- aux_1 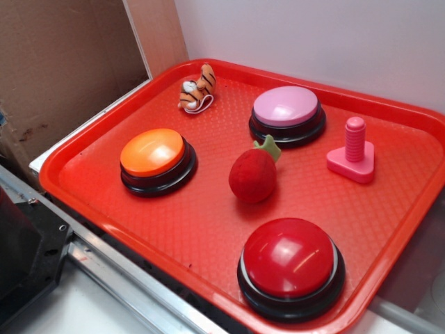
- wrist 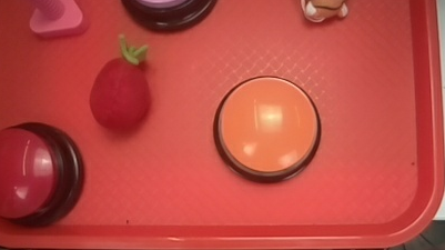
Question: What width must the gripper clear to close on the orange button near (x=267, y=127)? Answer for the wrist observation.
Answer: 7.9cm

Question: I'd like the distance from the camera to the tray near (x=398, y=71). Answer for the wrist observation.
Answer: 31.9cm

